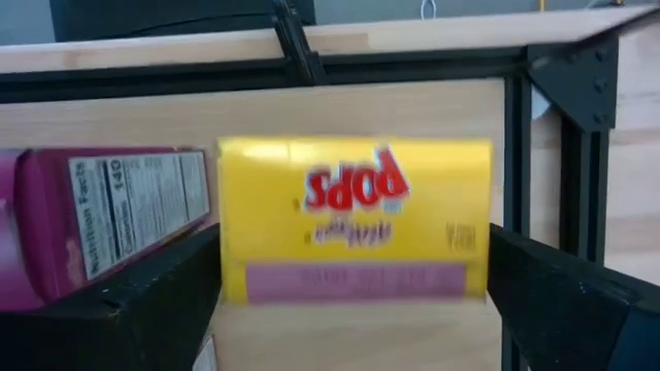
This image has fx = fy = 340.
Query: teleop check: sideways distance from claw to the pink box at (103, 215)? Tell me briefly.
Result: Best guess: 8.2 cm left.
